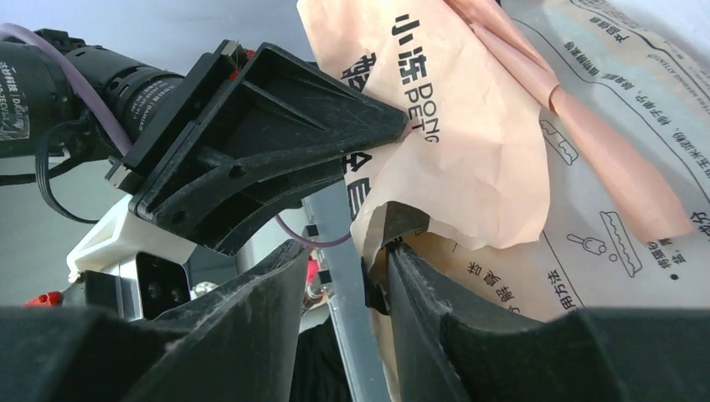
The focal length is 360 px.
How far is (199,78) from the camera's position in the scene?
0.17 meters

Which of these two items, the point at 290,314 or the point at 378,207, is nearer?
the point at 290,314

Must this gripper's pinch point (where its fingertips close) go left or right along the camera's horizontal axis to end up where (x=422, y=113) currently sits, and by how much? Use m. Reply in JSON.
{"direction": "right", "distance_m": 0.036}

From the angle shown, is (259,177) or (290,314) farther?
(259,177)

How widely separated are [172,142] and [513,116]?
15.7 centimetres

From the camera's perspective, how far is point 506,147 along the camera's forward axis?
0.15m

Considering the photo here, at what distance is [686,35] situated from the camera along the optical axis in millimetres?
185

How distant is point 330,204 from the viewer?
78.3cm

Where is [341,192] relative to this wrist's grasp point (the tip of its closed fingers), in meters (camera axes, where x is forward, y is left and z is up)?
(0.561, 0.019, 0.032)

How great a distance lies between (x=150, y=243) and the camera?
7.54 inches

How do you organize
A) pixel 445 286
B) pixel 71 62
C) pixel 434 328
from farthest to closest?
pixel 71 62 → pixel 445 286 → pixel 434 328

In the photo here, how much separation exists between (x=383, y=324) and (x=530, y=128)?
10.2cm

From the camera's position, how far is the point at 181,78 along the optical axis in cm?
20.5

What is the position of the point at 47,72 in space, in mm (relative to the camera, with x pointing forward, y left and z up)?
(177, 151, 63)

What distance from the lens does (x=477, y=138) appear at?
6.32 inches

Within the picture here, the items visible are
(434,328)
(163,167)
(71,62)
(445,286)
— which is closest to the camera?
(434,328)

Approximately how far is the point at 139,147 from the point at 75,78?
0.223 ft

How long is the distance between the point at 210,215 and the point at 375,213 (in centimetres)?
8.8

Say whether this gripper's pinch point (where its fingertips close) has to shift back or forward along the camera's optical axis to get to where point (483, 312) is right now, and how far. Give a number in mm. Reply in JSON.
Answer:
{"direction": "back", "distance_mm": 76}

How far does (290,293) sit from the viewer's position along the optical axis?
0.10 metres

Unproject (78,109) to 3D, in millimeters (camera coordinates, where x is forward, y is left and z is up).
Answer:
(192, 147, 48)

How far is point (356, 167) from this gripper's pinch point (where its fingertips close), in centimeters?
3.9

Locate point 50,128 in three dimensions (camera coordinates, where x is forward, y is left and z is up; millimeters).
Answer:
(180, 152, 36)

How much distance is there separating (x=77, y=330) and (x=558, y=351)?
0.145 ft

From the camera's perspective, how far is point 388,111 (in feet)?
0.56

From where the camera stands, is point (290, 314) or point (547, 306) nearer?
point (290, 314)

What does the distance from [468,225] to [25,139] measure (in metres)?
0.21
